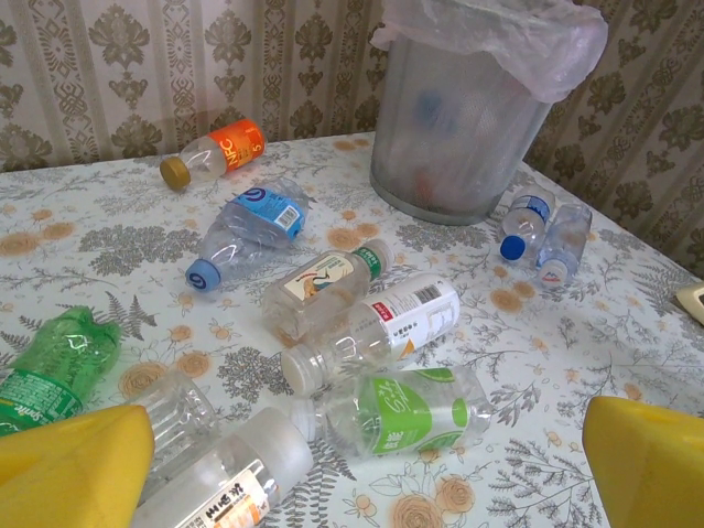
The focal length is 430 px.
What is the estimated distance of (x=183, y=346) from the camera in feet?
1.324

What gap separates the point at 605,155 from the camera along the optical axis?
0.784m

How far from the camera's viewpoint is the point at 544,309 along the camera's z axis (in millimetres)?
530

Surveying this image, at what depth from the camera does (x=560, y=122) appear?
838 millimetres

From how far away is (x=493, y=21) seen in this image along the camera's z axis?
42.4 cm

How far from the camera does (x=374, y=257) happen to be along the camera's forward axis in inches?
18.74

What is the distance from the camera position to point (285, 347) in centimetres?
42.3

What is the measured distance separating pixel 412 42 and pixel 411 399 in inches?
15.54

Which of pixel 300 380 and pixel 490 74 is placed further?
pixel 490 74

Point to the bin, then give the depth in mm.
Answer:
[474, 121], 517 mm

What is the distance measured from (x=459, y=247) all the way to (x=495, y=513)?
1.126ft

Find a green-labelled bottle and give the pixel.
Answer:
[413,411]

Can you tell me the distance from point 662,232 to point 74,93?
93.5 centimetres

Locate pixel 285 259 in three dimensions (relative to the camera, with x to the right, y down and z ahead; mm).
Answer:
(-80, -5, 518)

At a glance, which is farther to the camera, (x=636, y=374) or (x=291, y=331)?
(x=636, y=374)

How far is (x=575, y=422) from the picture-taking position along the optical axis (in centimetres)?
41.3

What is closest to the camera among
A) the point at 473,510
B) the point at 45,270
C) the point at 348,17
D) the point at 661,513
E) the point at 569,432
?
the point at 661,513

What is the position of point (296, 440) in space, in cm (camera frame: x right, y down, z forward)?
(-3.9, 12.4, 30.1)

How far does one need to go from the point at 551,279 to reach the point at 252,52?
0.536 metres
